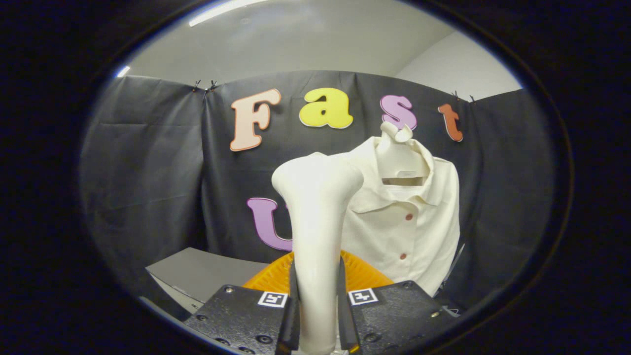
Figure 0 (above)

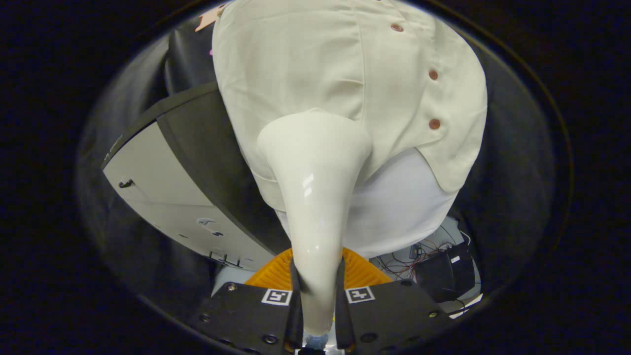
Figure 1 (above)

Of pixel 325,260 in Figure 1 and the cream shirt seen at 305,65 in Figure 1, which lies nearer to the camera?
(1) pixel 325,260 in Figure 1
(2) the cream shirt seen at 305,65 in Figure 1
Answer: 1
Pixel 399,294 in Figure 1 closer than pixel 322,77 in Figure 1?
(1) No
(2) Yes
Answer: 2
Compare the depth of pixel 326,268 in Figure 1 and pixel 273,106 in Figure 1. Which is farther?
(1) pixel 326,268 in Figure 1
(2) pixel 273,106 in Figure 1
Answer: 2
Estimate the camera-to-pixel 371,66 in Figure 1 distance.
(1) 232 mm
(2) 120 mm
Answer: 2
